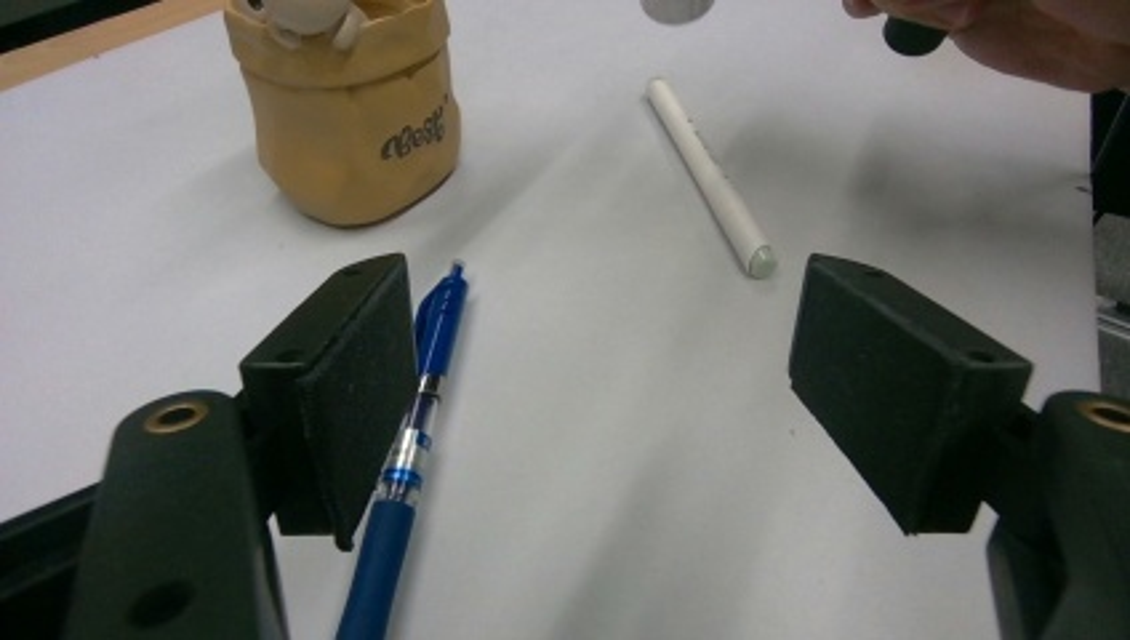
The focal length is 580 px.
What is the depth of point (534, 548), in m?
0.158
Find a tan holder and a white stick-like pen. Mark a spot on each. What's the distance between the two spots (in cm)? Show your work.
Tan holder: pixel (353, 121), depth: about 20.8 cm
White stick-like pen: pixel (707, 172), depth: about 25.8 cm
Difference across the image: about 14.0 cm
Depth difference = 25.8 - 20.8 = 5.0 cm
Total distance = sqrt(difference across the image^2 + depth difference^2) = sqrt(14.0^2 + 5.0^2) = 14.9 cm
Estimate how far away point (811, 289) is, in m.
0.104
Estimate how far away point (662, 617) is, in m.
0.147
